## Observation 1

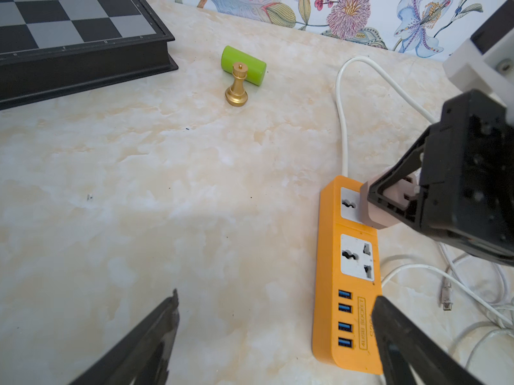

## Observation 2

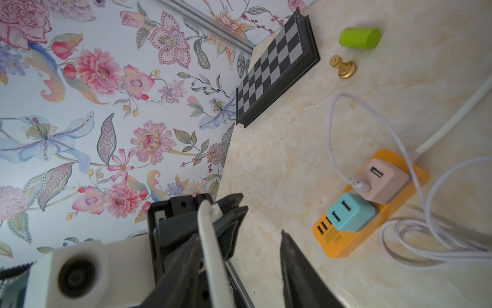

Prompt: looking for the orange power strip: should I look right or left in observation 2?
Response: right

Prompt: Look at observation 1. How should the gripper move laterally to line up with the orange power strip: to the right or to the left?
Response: right

